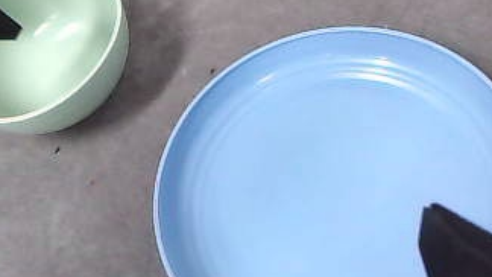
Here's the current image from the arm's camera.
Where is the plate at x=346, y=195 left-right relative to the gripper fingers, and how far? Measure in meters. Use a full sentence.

The lateral shift required before the jaws line up with the plate at x=346, y=195 is 0.098 m to the right.

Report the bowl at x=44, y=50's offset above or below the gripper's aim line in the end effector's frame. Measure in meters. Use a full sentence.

The gripper's vertical error to the bowl at x=44, y=50, expressed in its own frame, is 0.110 m down.

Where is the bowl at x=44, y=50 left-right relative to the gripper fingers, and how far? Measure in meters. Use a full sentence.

The lateral shift required before the jaws line up with the bowl at x=44, y=50 is 0.095 m to the left.

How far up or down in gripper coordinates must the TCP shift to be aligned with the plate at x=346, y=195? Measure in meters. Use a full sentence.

The up/down offset of the plate at x=346, y=195 from the tool axis, in the gripper frame, is 0.132 m down.

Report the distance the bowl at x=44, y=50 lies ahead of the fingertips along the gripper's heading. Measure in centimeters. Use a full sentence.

The remaining forward travel before the fingers are even with the bowl at x=44, y=50 is 39.1 cm.

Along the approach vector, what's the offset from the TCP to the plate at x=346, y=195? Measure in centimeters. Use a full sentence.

The axial distance from the jaws to the plate at x=346, y=195 is 22.1 cm.

